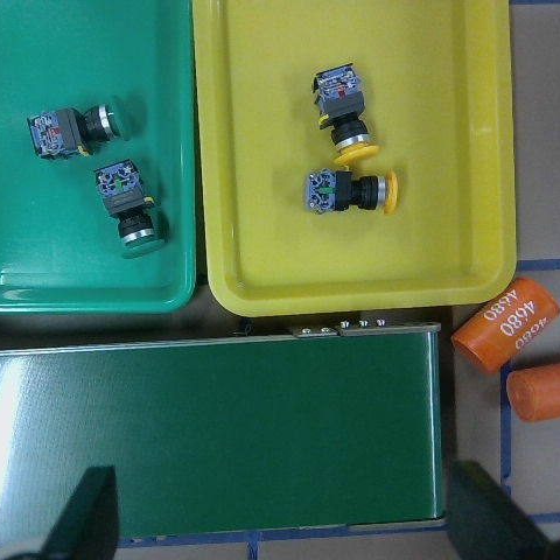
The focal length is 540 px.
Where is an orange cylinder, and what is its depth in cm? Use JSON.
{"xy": [519, 314], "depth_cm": 47.2}
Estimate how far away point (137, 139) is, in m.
0.478
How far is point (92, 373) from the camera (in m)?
0.417
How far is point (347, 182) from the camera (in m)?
0.453
